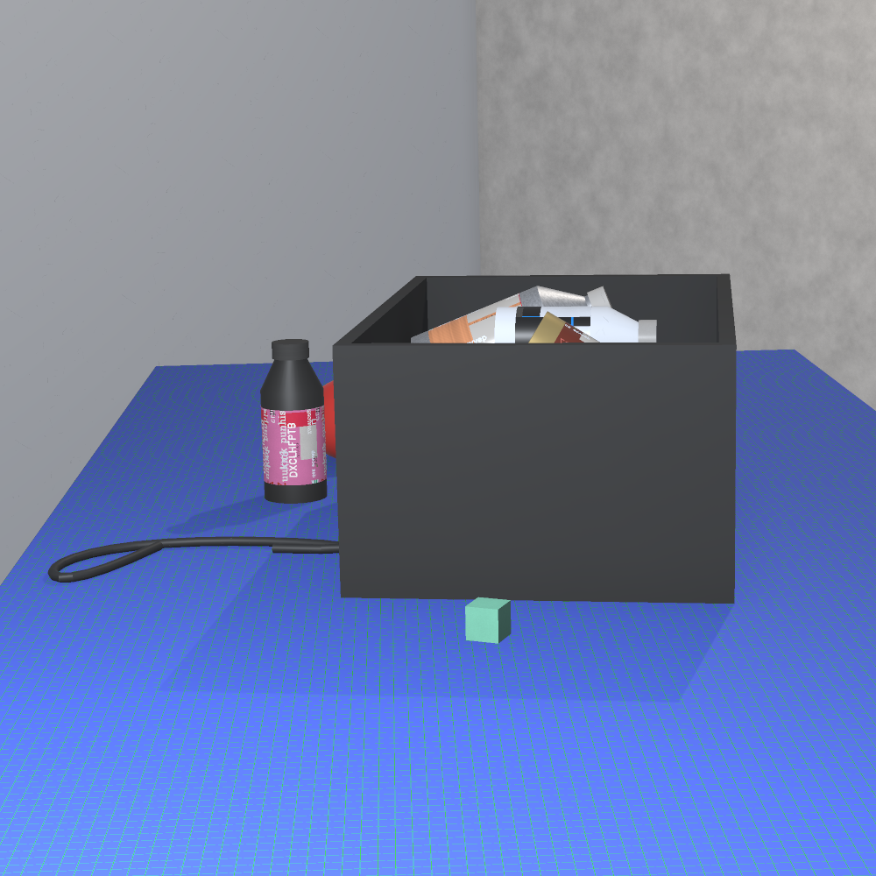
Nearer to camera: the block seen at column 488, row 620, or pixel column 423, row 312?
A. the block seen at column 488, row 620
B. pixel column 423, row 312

A

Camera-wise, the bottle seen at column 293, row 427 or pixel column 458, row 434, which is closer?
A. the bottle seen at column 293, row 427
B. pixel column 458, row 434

B

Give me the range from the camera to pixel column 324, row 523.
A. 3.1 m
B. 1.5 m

B

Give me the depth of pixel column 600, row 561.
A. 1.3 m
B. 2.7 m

A

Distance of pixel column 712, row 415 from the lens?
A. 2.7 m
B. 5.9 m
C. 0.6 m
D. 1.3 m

D

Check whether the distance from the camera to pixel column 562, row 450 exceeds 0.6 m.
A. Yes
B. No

A

